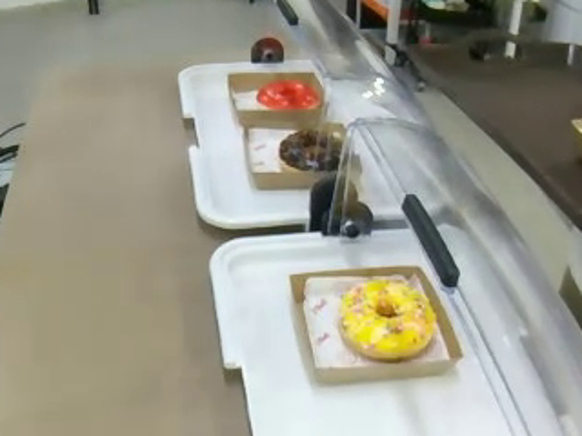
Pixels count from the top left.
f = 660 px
depth offset pixel (268, 208) relative to pixel (353, 326): 18.0 cm
viewer distance to pixel (308, 336): 62.5 cm
pixel (353, 326) to pixel (159, 317) dist: 19.8 cm
lens-to-pixel (159, 317) distance: 65.6 cm
